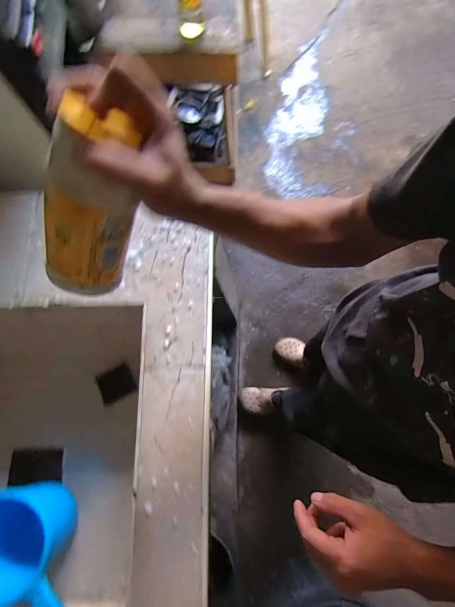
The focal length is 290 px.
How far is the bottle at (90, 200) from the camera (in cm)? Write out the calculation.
Endpoints: (83, 94), (61, 289)
True size ≈ 15.7 cm
Size in the image = √((83 - 61)² + (289 - 94)²) = 196 px
Depth = focal length · true size / size in the image = 290 · 15.7 / 196 = 23.2 cm
